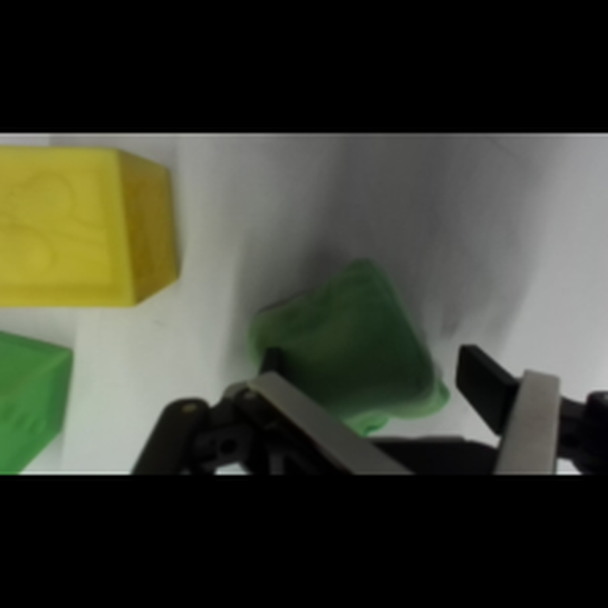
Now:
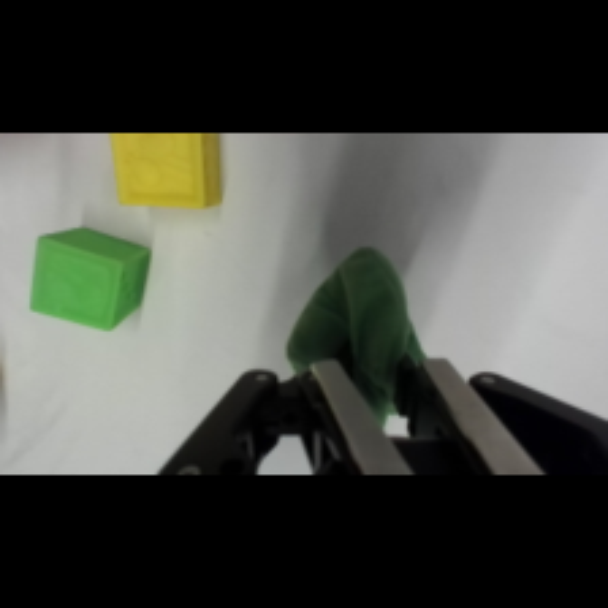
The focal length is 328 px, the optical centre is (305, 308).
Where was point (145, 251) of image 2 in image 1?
[63, 353]
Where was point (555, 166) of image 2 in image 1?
out of view
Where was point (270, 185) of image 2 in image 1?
[253, 250]
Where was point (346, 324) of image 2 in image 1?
moved
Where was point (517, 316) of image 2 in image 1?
out of view
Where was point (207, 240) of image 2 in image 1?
[160, 333]
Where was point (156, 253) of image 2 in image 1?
[80, 356]
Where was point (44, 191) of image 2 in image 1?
out of view
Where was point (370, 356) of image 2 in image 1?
moved
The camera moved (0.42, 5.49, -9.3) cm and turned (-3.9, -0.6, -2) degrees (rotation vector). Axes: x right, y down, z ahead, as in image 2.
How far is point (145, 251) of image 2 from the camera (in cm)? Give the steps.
Same point in image 1: (63, 353)
Lens distortion: small
Without the rotation = (63, 353) rotated by (3.9, 0.6, 2) degrees = (69, 322)
Shift in x = 69 − 145 = -76 px
Pixels from centre = 69 − 305 = -236 px
Depth = (focal length × move right − pixels from centre × move ahead) ÷ shift = (328 × 0.42 − (-236) × (-9.3)) ÷ (-76) = (137.76 − 2194.8) ÷ (-76) = -2057.04 ÷ (-76) = 27.1 cm
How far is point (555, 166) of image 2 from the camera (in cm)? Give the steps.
Same point in image 1: out of view, so can't triangulate
Depth ≈ 26.1 cm
